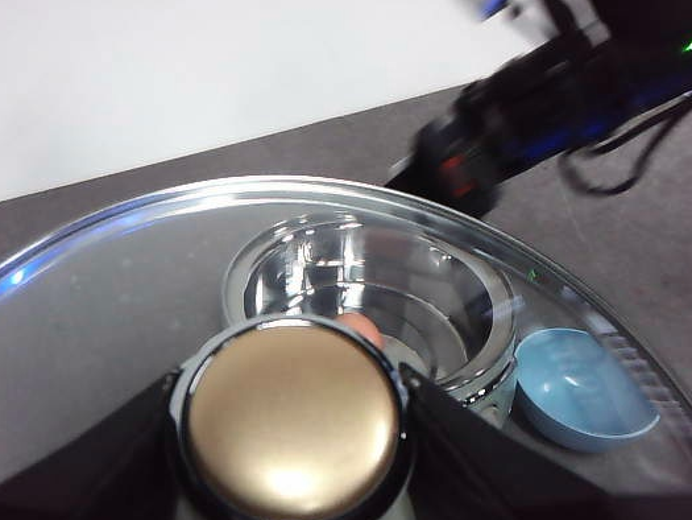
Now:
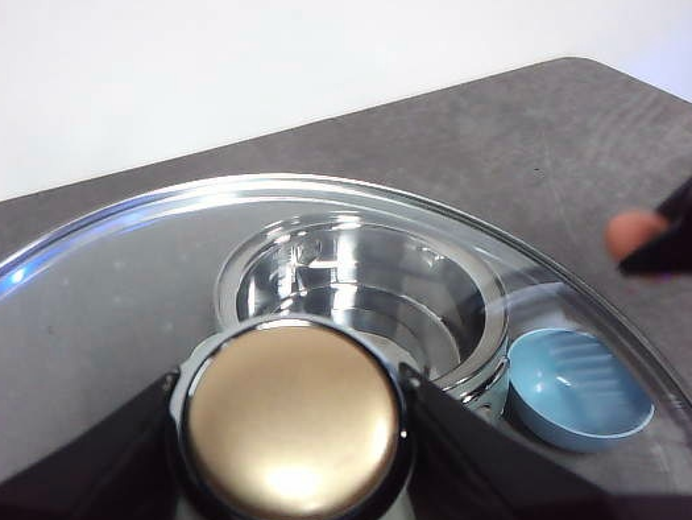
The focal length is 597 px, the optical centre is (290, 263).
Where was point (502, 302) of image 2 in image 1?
[510, 303]
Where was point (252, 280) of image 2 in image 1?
[260, 278]
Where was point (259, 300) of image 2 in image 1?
[266, 298]
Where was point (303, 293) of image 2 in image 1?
[310, 292]
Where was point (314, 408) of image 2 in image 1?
moved
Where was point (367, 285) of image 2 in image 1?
[374, 284]
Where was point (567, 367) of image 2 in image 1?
[574, 368]
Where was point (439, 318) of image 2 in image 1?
[446, 318]
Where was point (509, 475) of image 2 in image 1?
on the gripper
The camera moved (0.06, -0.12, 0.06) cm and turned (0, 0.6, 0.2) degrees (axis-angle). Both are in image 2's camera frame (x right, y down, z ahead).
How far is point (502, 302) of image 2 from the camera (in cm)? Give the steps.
Match in image 1: (510, 303)
Lens distortion: small
Without the rotation = (510, 303) rotated by (0, -0.6, -0.2) degrees = (503, 302)
Shift in x = 503 - 502 = 1 px, too small to triangulate
Depth ≈ 47.5 cm
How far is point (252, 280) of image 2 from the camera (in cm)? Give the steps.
Match in image 1: (260, 278)
Lens distortion: small
Without the rotation = (260, 278) rotated by (0, -0.6, -0.2) degrees = (254, 278)
Shift in x = 254 - 252 = 2 px, too small to triangulate
Depth ≈ 48.9 cm
